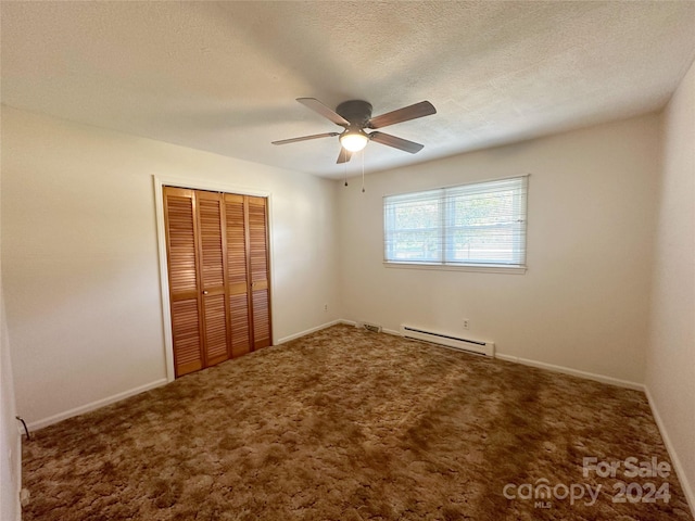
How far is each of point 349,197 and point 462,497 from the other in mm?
4030

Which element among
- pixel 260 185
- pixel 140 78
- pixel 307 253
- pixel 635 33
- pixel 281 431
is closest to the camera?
pixel 635 33

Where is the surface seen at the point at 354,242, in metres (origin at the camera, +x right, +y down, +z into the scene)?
(0.12, -0.30, 4.76)

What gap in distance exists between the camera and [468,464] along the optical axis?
1.83m

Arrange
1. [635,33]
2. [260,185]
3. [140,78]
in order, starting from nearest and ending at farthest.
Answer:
1. [635,33]
2. [140,78]
3. [260,185]

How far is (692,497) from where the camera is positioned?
1500mm

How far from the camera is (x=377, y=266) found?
14.7 feet

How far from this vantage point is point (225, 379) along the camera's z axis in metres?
3.03

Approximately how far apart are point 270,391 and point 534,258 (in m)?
3.09

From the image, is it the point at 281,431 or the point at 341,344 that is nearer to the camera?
the point at 281,431

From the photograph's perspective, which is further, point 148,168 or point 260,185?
point 260,185

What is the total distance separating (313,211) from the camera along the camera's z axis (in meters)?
4.52

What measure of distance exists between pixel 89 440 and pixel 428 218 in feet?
13.3

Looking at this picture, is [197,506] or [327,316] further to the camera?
[327,316]

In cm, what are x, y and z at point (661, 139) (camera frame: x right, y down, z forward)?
(262, -101, 236)

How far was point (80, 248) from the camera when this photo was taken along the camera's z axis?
244 centimetres

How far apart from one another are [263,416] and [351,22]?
276 centimetres

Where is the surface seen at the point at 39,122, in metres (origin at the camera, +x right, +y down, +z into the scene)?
(-2.41, -1.09, 2.22)

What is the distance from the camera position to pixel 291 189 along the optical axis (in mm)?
4176

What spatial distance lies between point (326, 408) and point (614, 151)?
3.51m

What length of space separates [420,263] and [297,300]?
193 cm

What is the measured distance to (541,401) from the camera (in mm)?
2484

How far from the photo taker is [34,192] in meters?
2.21
